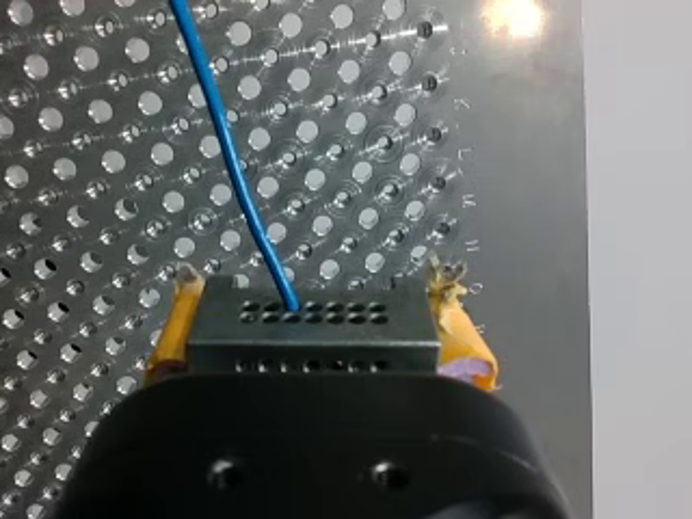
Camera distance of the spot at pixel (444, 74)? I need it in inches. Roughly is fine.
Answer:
12 in.
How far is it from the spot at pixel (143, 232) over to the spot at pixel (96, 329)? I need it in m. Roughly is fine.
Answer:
0.06 m.
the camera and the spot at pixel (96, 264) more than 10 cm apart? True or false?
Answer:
True.
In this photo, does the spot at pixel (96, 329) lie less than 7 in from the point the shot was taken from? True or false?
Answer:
False.
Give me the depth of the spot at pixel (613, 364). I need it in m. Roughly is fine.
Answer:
0.36 m.
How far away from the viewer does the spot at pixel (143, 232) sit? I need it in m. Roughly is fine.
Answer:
0.30 m.
